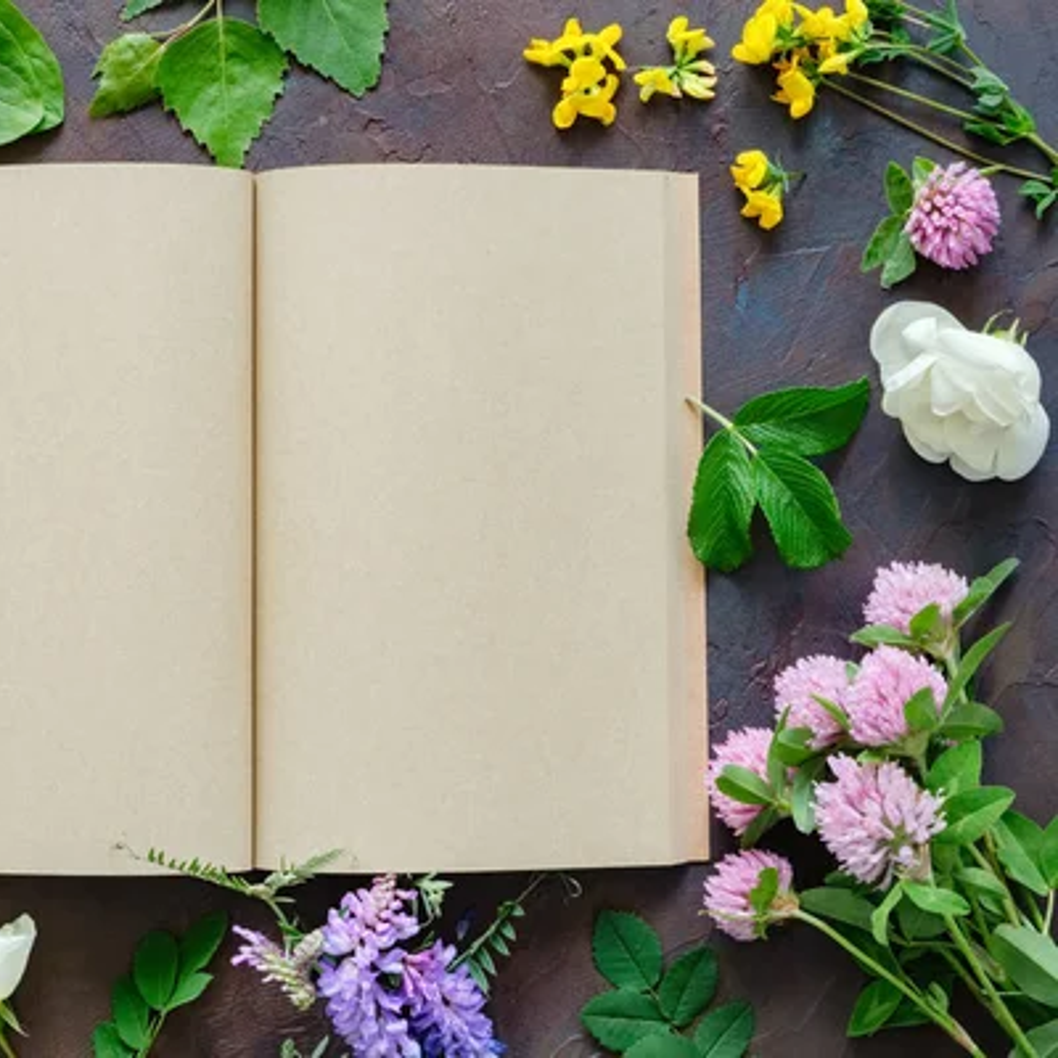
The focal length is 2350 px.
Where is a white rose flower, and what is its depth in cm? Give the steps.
Pixel: (961, 392)
Edge pixels: (882, 316), (1035, 464)
Apparent size = √((1035 − 882)² + (464 − 316)²) = 213 px
Physical size ≈ 5.7 cm
Distance = focal length × physical size / apparent size = 2350 × 5.7 / 213 = 62.9 cm
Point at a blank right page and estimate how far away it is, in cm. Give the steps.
Pixel: (477, 517)
Edge pixels: (472, 167), (488, 866)
Apparent size = √((488 − 472)² + (866 − 167)²) = 699 px
Physical size ≈ 18.8 cm
Distance = focal length × physical size / apparent size = 2350 × 18.8 / 699 = 63.2 cm
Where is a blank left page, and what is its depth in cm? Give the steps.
Pixel: (30, 517)
Edge pixels: (25, 871), (35, 167)
Apparent size = √((35 − 25)² + (871 − 167)²) = 704 px
Physical size ≈ 18.9 cm
Distance = focal length × physical size / apparent size = 2350 × 18.9 / 704 = 63.1 cm
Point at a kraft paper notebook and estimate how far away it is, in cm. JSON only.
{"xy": [252, 517], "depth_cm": 63.6}
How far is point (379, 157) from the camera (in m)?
0.650
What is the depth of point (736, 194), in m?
0.653
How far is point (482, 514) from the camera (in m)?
0.633
